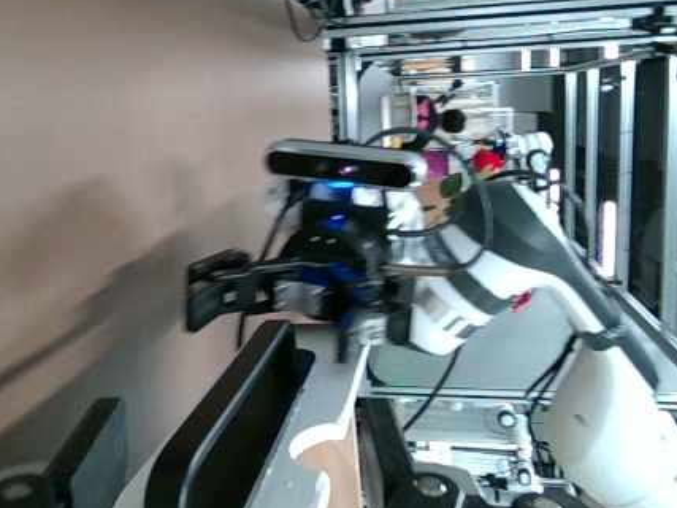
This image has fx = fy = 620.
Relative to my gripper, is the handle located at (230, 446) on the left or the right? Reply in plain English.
To line up with the handle located at (230, 446), the gripper must shift left.
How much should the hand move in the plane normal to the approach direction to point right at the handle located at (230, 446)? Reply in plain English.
The sideways and vertical offset from the gripper's axis to the handle located at (230, 446) is 0.010 m left and 0.045 m down.
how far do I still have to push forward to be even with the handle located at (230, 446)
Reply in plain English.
The forward distance from the fingertips along the gripper's axis to the handle located at (230, 446) is 0.074 m.
